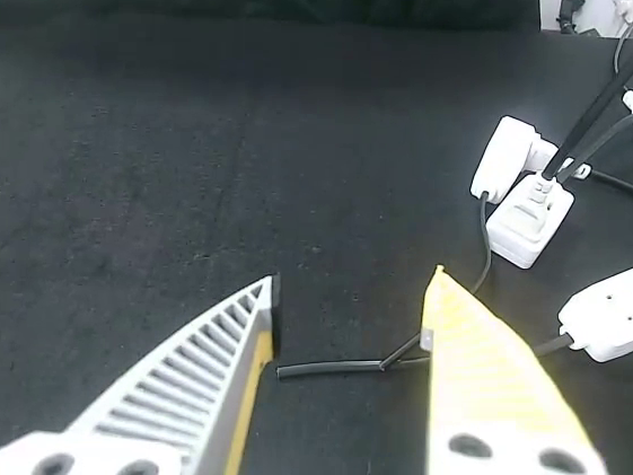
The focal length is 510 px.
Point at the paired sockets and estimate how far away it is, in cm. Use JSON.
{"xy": [532, 225], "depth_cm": 25.5}
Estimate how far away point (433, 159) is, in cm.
32.2
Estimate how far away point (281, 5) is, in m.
0.447
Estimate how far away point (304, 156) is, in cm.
32.1
